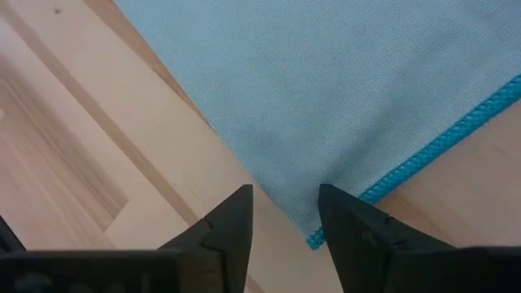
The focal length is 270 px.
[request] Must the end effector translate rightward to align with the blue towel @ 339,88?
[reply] yes
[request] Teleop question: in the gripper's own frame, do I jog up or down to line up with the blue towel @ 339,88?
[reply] up
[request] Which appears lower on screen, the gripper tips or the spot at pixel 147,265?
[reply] the spot at pixel 147,265
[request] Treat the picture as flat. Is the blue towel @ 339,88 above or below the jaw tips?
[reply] above
